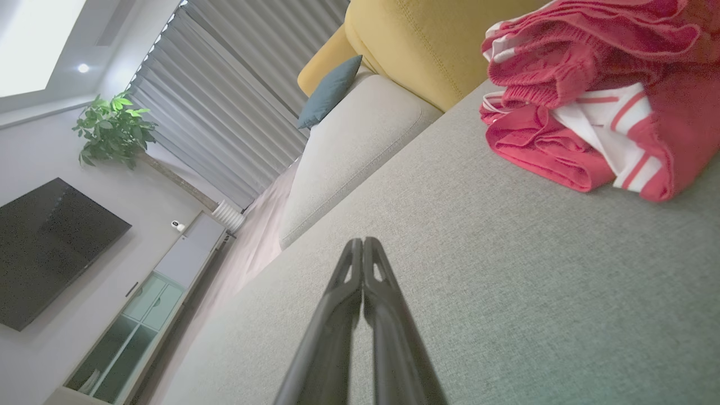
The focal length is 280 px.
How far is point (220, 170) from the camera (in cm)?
399.9
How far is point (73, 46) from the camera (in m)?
2.58
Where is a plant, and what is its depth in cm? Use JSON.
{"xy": [113, 129], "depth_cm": 278.4}
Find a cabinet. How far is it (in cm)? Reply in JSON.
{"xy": [147, 304], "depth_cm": 210.9}
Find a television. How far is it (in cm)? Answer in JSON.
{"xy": [51, 248], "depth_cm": 199.0}
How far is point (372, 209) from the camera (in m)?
0.37
